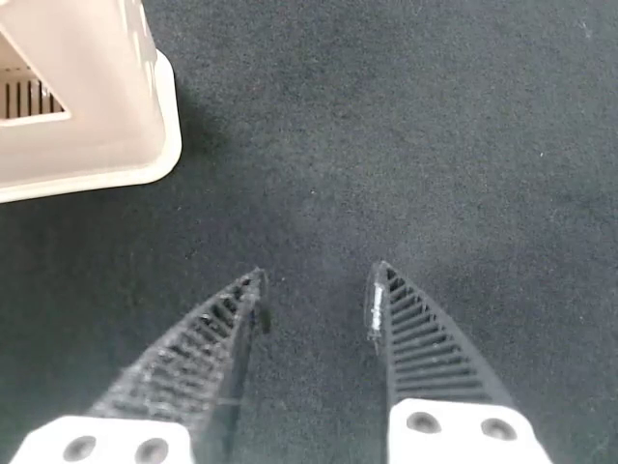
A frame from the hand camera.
[request] Camera-to-pixel (471, 125) range? [centimetres] Just the number.
[reply] 20.7
[request] For this image, is pixel (117, 63) less than 30 cm away from the camera? Reply YES or NO.
[reply] YES
[request] Is distance camera to pixel (266, 135) smaller than 40 cm? Reply YES or NO.
[reply] YES
[request] Looking at this photo, what's the depth of pixel (406, 34)? [centimetres] Just the number.
[reply] 21.9
[request] Measure how far pixel (406, 34) and pixel (187, 188) are from each other. [centimetres] Just the number.
[reply] 13.2
[request] How far away does pixel (187, 188) sit from the point where this was shot? [centimetres] Just the number.
[reply] 18.8
[request] Does pixel (548, 191) fall at a range of less than 30 cm from the camera? Reply YES or NO.
[reply] YES
